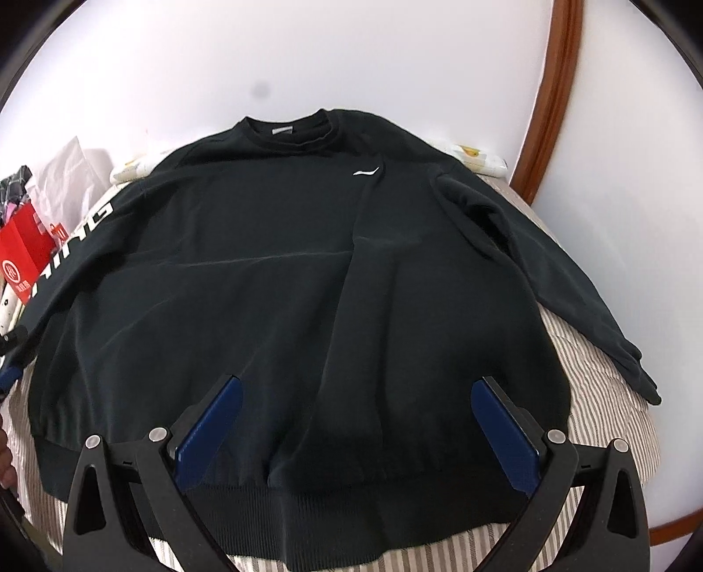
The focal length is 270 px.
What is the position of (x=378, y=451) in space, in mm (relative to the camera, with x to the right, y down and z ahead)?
(12, 89, 143)

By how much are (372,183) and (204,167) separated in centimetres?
29.6

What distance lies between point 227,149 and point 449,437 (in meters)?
0.53

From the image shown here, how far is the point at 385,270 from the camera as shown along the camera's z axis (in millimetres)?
230

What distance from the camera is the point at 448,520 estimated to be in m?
0.12

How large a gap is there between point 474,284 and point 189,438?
0.25 meters

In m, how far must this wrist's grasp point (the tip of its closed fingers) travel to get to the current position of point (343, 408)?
0.03

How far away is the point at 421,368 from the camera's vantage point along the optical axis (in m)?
0.18

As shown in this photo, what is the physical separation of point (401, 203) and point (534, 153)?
17.71 inches

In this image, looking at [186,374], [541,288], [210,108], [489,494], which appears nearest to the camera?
[489,494]

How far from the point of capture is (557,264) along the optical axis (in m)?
0.29

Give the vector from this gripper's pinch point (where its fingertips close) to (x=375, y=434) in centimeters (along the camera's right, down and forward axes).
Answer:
(0.9, 4.2, 1.7)

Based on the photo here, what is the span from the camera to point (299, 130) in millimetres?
416

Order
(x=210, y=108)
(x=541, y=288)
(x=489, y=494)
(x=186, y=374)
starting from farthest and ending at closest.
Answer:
(x=210, y=108)
(x=541, y=288)
(x=186, y=374)
(x=489, y=494)

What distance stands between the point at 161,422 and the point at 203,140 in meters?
0.49

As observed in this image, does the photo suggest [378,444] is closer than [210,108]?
Yes

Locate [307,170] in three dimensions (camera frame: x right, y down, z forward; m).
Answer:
(-0.079, -0.206, 0.391)

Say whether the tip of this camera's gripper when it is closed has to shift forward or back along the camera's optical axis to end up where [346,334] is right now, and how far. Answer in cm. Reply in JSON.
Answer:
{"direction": "forward", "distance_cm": 4.8}

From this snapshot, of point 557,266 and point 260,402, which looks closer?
point 260,402

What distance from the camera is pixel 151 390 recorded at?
154mm

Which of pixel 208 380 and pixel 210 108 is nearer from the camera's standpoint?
pixel 208 380

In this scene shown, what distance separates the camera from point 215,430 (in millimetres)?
80

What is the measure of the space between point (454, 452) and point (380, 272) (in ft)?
0.49

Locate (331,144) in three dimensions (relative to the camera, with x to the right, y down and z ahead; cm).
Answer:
(-4.6, -27.6, 42.6)

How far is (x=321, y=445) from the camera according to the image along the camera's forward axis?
13.1 cm

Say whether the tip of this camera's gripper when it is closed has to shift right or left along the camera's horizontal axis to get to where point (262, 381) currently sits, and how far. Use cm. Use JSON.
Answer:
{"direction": "left", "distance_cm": 6.3}

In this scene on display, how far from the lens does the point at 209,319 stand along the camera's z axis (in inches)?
7.78
